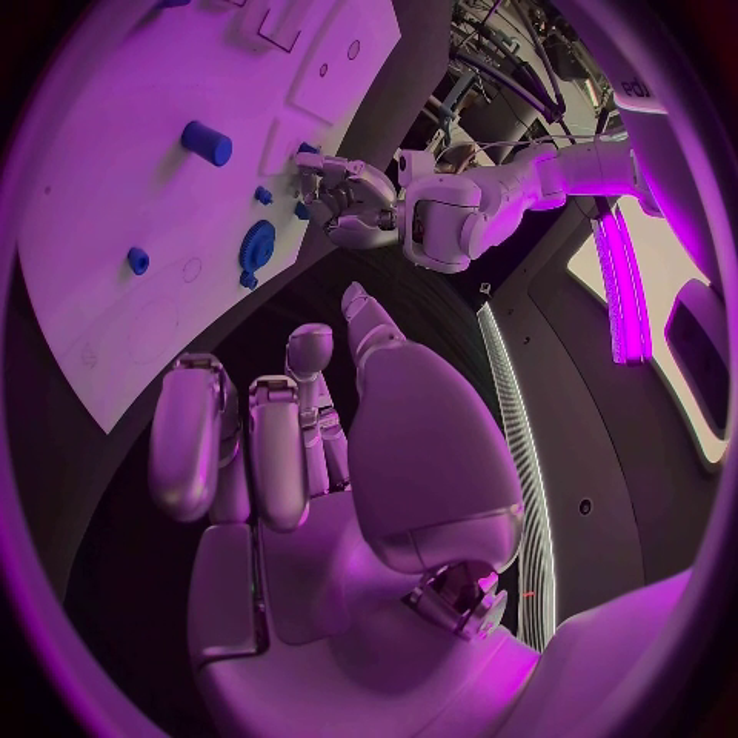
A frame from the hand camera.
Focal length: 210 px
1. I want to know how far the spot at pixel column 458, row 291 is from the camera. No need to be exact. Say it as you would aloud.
two hundred forty-nine centimetres
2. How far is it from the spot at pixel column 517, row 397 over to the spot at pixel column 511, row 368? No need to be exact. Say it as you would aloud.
thirty centimetres
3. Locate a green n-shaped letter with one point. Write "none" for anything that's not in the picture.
none
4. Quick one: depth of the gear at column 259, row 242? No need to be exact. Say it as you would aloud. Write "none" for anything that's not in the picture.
twenty-two centimetres
